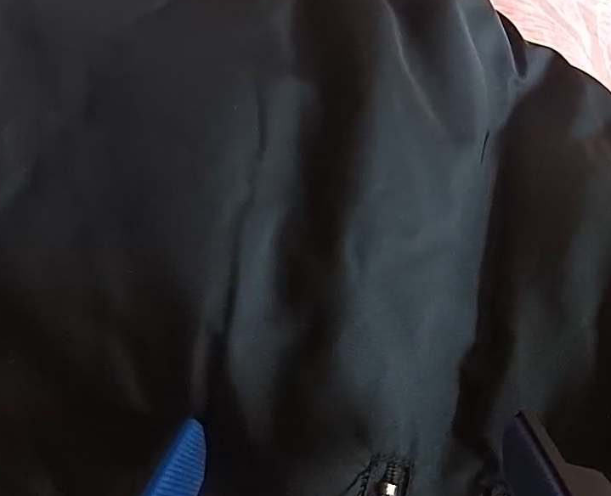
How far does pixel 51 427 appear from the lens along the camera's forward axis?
0.403 ft

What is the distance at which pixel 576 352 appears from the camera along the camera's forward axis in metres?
0.150

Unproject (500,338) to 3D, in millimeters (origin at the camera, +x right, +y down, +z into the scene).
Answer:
(59, 27, 149)

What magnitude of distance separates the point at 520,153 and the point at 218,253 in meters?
0.122

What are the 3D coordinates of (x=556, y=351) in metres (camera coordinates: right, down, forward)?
(0.079, 0.032, 0.149)

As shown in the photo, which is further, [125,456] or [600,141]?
[600,141]

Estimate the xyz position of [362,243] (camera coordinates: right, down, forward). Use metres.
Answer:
(0.016, -0.001, 0.146)

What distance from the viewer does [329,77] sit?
0.532 feet

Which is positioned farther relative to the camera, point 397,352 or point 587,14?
point 587,14

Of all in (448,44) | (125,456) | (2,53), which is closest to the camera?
(125,456)

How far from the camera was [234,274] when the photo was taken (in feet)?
0.443

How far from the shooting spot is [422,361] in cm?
14.0

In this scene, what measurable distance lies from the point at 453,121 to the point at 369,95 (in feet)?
0.109

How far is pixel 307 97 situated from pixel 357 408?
0.094 m

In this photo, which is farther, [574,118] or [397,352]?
[574,118]

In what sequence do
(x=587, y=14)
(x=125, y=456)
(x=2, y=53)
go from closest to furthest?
1. (x=125, y=456)
2. (x=2, y=53)
3. (x=587, y=14)

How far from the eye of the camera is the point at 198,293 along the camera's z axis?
0.432ft

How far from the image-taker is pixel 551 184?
0.582 feet

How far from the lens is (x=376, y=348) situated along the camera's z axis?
0.137 m

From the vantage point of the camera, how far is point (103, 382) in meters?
0.125

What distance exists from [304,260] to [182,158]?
0.045 metres

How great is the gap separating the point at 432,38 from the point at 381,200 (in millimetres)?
73

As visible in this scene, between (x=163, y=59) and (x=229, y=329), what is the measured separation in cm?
8.6
